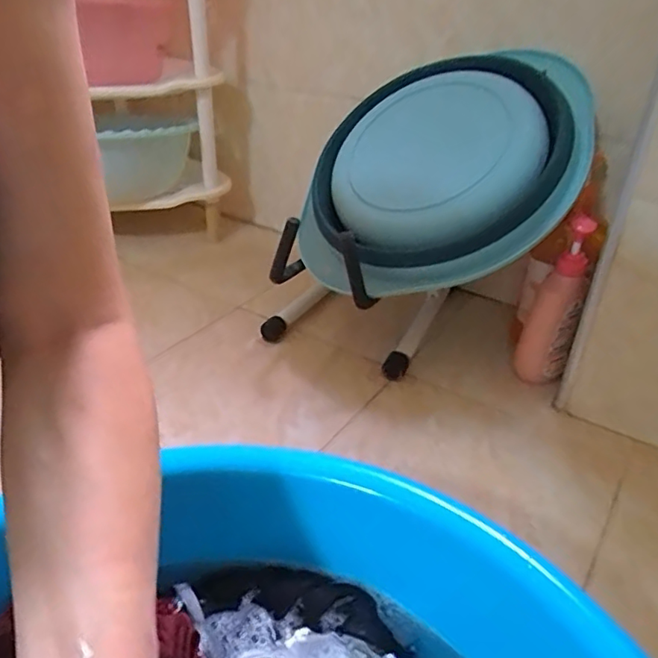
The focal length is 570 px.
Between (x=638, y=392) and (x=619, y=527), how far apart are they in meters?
0.185

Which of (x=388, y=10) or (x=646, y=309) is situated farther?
(x=388, y=10)

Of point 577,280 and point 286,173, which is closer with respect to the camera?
point 577,280

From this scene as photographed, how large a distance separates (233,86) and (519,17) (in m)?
0.570

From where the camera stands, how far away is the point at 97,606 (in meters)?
0.245

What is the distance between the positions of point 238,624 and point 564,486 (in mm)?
396

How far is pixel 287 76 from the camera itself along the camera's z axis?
3.400 feet

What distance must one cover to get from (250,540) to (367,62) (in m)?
0.774

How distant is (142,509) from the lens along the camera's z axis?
27.7 centimetres

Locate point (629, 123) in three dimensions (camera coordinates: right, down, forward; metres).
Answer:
(0.328, -0.225, 0.624)

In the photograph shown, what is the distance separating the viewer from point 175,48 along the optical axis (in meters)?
0.961

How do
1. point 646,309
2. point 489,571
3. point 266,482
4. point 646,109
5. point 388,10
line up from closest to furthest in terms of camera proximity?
point 489,571, point 266,482, point 646,109, point 646,309, point 388,10

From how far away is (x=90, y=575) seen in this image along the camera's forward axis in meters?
0.249

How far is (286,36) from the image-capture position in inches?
39.30

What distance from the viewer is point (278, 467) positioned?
1.372 ft

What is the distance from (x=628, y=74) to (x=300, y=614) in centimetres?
61.7

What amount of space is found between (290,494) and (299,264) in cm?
42.1

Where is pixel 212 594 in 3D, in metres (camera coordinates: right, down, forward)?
(-0.084, 0.192, 0.411)

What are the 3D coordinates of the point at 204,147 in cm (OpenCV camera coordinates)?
(-22.7, -33.2, 104.4)

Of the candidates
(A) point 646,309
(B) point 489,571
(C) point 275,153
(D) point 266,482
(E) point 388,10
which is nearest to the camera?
(B) point 489,571

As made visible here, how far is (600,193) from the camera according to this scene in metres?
0.760

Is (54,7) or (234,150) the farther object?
(234,150)

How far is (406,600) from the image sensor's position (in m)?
0.395
